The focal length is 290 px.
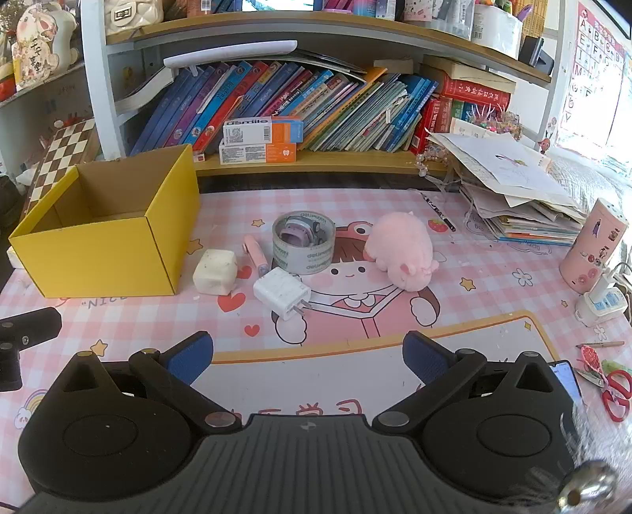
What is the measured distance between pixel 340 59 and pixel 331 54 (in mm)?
25

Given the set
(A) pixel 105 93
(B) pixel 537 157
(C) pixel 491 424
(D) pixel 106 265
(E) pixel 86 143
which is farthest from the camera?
(B) pixel 537 157

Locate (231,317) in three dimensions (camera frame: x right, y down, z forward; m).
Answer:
(-0.084, 0.062, 0.325)

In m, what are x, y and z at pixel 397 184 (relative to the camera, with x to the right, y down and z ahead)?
(0.199, -0.170, 0.600)

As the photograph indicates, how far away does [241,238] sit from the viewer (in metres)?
0.43

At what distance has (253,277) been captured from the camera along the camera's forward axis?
0.37 metres

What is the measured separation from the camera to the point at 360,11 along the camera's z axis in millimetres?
370

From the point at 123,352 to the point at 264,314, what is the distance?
0.569ft

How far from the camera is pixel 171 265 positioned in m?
0.34

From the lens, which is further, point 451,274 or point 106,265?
point 451,274

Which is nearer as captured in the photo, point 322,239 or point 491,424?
point 491,424

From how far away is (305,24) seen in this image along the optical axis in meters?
0.43

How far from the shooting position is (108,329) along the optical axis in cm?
29.6

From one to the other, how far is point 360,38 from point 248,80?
0.32m

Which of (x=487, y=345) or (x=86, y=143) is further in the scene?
(x=86, y=143)

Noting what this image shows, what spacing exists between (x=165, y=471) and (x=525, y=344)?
1.354 feet

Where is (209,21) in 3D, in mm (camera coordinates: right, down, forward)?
(-152, -383, 333)

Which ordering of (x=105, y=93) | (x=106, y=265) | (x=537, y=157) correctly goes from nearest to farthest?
(x=106, y=265)
(x=105, y=93)
(x=537, y=157)

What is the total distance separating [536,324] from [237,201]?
1.721 ft

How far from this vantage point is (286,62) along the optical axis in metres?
0.46

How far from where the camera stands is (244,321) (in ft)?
1.06

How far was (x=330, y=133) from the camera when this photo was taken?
1.849 ft

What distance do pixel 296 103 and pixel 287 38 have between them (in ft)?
0.73
